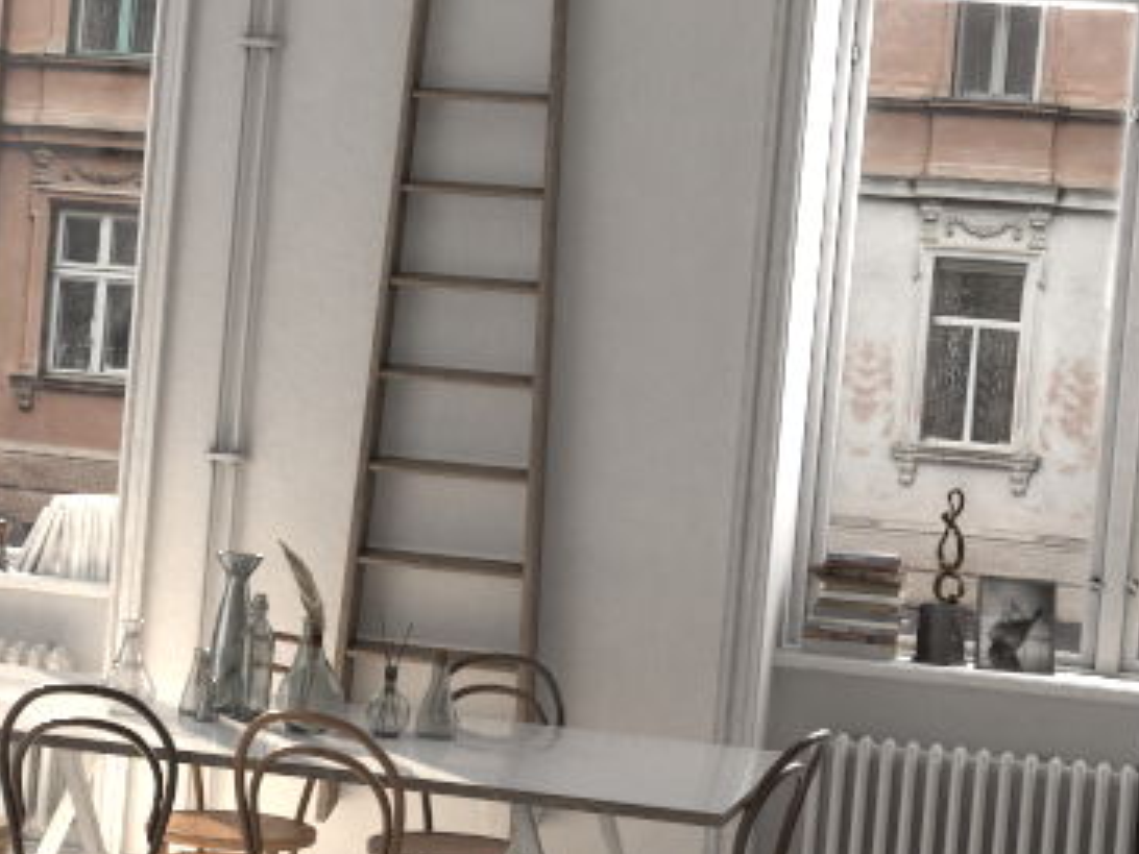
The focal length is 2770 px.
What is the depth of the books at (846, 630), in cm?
771.0
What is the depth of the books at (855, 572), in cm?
772.0
